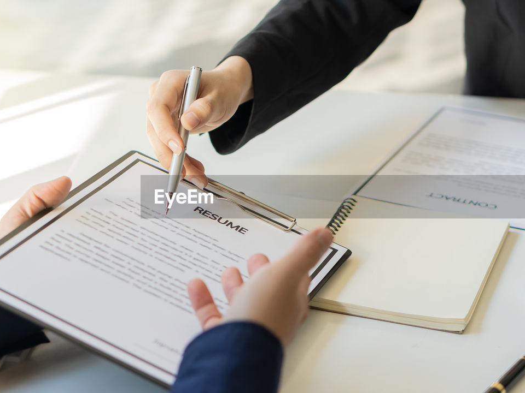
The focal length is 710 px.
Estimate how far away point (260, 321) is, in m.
0.508
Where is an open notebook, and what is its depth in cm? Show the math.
Pixel: (410, 264)
Endpoints: (338, 268), (493, 263)
Size in the image = √((493 - 338)² + (268 - 263)²) = 155 px
Physical size ≈ 14.5 cm
Distance = focal length × physical size / size in the image = 710 × 14.5 / 155 = 66.4 cm
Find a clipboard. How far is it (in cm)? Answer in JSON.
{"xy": [47, 280], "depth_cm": 58.4}
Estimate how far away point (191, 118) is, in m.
0.698
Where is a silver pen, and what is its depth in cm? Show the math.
Pixel: (182, 132)
Endpoints: (167, 213), (194, 66)
Size in the image = √((194 - 167)² + (213 - 66)²) = 149 px
Physical size ≈ 15.0 cm
Distance = focal length × physical size / size in the image = 710 × 15.0 / 149 = 71.5 cm
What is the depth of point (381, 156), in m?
0.881
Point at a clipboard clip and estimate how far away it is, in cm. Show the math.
Pixel: (250, 205)
Endpoints: (184, 181), (293, 226)
Size in the image = √((293 - 184)² + (226 - 181)²) = 118 px
Physical size ≈ 11.6 cm
Distance = focal length × physical size / size in the image = 710 × 11.6 / 118 = 69.8 cm
